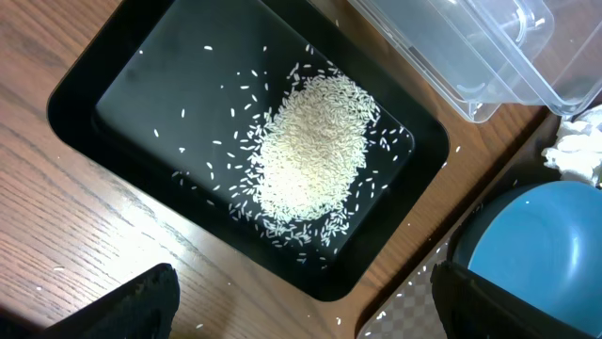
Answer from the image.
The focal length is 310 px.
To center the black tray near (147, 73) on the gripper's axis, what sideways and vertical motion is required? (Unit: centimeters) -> Left 12.6 cm and up 3.4 cm
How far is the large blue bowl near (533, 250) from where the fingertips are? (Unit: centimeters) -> 37.0 cm
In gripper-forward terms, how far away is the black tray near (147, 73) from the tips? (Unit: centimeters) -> 18.3 cm
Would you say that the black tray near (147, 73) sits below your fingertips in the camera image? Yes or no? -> No
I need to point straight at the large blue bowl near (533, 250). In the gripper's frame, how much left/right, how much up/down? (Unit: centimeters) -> Right 26.5 cm and down 16.2 cm
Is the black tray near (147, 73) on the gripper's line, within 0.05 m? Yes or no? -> No
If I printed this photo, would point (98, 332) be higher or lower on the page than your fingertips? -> Lower
